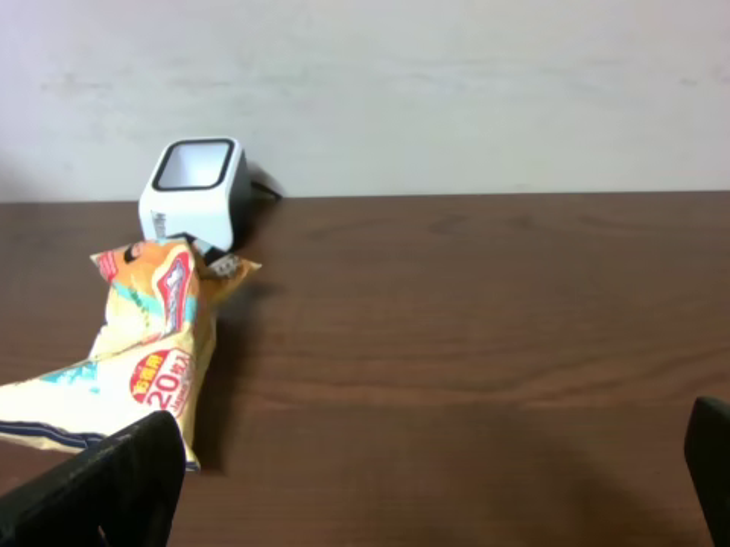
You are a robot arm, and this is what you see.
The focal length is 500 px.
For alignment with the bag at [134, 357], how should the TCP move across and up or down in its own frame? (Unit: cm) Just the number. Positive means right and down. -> (-16.6, 8.9)
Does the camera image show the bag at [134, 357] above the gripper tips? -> yes
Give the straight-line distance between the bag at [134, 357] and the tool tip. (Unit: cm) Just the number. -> 24.7
